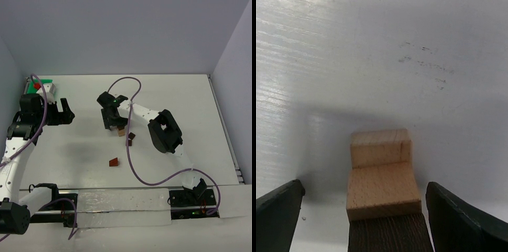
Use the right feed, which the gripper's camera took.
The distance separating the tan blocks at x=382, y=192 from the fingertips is 0.040 metres.
